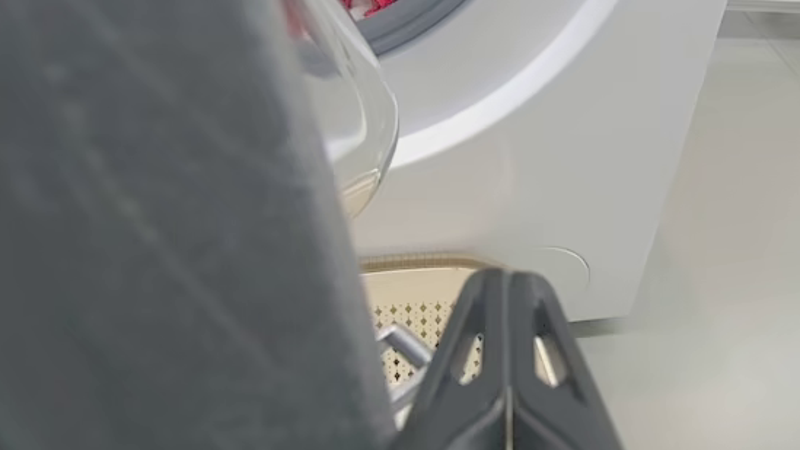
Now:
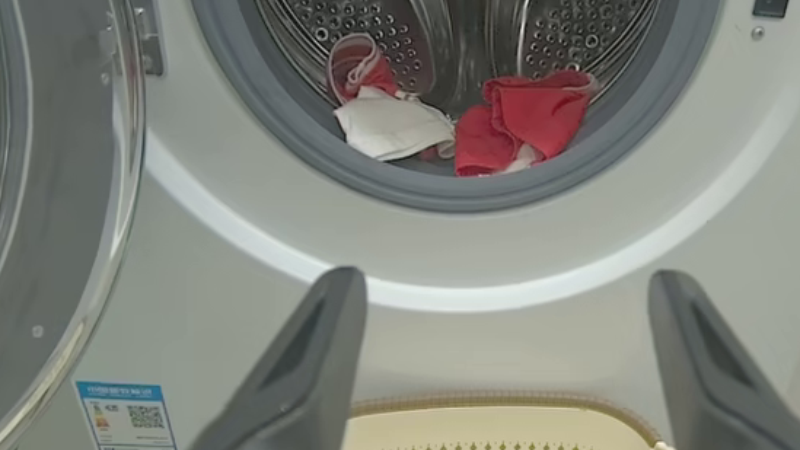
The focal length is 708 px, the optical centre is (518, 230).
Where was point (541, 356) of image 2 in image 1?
[405, 217]
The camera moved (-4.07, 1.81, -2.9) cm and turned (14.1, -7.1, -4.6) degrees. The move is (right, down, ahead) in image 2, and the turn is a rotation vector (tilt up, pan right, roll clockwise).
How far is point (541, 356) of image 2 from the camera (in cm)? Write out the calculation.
In image 1: (405, 217)
Lens distortion: small
Corrected for the turn = (405, 217) rotated by (-14.1, 7.1, 4.6) degrees = (487, 387)
Disparity in x = 487 - 541 = -54 px
Pixels from centre = 487 - 518 = -31 px
Depth = (focal length * move right - pixels from centre * move ahead) / disparity = (708 * (-4.07) - (-31) * (-2.9)) / (-54) = (-2881.56 - 89.9) / (-54) = -2971.46 / (-54) = 55.0 cm
